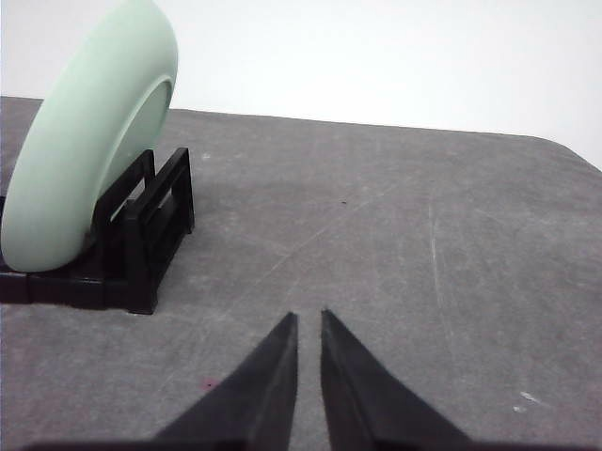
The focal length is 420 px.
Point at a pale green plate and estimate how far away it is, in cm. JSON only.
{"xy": [103, 112], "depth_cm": 22.1}
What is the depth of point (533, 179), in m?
0.556
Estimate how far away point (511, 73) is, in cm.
66.6
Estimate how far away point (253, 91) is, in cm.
68.1
